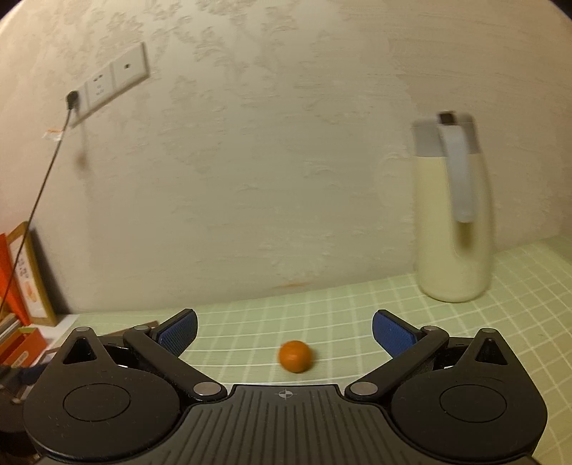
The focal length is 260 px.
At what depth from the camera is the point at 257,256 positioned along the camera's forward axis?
505 mm

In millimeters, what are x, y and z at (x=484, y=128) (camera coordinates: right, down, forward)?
(363, -215, 353)

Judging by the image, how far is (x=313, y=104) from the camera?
0.393 metres

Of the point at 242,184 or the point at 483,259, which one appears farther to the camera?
the point at 242,184

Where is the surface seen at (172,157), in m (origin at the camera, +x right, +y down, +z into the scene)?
(-0.214, -0.168, 0.453)

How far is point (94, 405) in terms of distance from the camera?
0.134 ft

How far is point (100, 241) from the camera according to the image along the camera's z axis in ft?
1.788

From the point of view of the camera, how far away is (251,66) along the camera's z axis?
0.378 meters

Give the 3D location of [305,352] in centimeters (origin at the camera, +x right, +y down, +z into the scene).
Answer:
(2.4, 12.9, 30.6)

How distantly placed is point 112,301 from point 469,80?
37.83 inches

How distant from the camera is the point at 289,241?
19.14 inches

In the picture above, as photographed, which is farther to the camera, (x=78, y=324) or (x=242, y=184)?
(x=78, y=324)

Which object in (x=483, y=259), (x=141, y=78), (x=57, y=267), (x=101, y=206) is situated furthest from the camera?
(x=57, y=267)

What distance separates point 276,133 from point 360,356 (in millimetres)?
362

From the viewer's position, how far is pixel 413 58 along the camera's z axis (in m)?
0.334

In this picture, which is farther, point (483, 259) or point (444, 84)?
point (444, 84)

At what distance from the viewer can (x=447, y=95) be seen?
0.347 m

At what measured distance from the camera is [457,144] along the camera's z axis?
237 mm

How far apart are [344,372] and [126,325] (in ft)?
1.601

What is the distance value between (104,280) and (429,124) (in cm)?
77.1

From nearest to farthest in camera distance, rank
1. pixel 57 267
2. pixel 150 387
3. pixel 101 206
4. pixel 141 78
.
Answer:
pixel 150 387, pixel 141 78, pixel 101 206, pixel 57 267

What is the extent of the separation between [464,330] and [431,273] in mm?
102

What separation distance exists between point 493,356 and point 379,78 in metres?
0.439
